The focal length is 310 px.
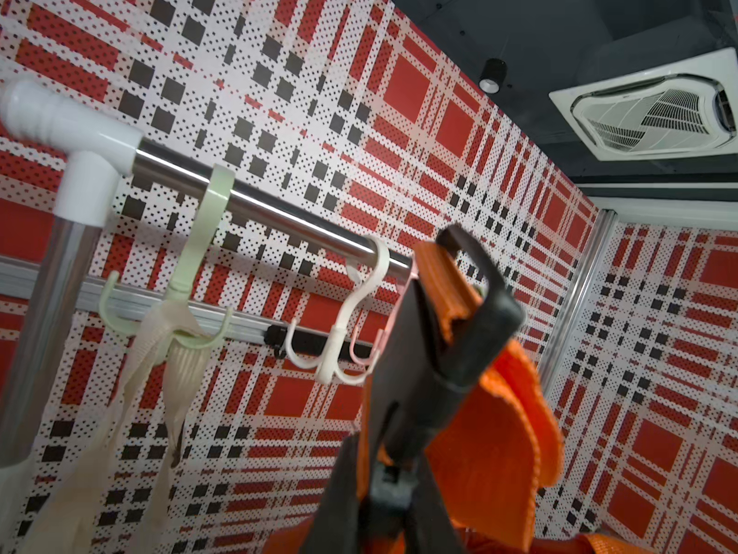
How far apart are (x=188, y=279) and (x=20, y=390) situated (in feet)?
0.327

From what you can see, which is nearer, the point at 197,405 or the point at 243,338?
the point at 243,338

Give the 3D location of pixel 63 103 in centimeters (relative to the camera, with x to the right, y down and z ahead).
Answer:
(-15.5, -8.3, 16.2)

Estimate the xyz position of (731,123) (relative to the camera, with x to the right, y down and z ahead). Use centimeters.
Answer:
(218.7, -86.5, 180.0)

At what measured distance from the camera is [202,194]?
0.661ft

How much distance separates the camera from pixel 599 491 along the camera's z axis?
700mm

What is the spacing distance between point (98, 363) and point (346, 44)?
1.678ft

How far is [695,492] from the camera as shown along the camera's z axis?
58.1 centimetres

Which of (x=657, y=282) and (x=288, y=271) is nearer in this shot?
(x=288, y=271)

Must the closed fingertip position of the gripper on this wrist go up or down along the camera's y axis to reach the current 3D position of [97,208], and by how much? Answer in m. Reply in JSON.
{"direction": "up", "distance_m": 0.085}

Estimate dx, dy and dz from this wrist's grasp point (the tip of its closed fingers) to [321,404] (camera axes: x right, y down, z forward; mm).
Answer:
(-89, 167, 476)

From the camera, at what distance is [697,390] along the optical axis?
0.615 meters

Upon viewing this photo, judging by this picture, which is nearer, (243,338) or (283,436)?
(243,338)

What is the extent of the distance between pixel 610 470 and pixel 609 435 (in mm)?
70

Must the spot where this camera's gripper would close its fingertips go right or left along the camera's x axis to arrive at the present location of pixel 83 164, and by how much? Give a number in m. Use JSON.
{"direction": "left", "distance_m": 0.155}

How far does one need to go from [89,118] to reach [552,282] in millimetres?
891

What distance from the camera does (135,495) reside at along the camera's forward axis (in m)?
0.467

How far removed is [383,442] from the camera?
69mm

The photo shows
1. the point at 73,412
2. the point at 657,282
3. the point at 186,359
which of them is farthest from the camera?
the point at 657,282

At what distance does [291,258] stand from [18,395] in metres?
0.315

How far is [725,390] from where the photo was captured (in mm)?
583

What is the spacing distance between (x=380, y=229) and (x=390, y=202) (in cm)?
4.5

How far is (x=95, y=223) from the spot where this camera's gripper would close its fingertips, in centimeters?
19.4

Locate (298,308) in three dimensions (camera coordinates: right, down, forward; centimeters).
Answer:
(-11.1, 4.6, 49.7)

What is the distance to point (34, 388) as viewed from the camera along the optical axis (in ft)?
0.607

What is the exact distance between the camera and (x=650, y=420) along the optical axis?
0.660 metres

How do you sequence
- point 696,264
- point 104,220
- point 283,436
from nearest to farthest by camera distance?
point 104,220, point 283,436, point 696,264
